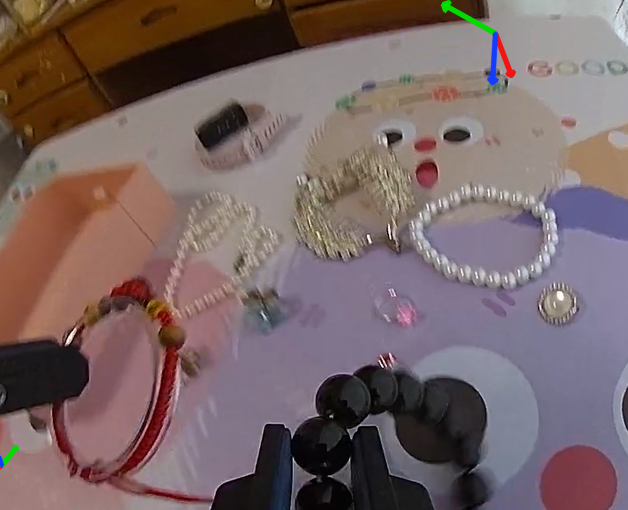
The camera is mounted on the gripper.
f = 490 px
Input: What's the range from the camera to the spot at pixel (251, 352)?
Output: About 25.0 cm
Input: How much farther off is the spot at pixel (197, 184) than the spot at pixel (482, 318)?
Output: About 14.2 cm
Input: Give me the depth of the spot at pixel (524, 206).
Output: About 25.0 cm
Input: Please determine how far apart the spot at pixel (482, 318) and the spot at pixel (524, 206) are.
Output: About 7.4 cm
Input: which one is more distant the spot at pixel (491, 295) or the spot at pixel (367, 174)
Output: The spot at pixel (367, 174)
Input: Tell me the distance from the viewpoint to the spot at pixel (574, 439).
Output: About 17.1 cm
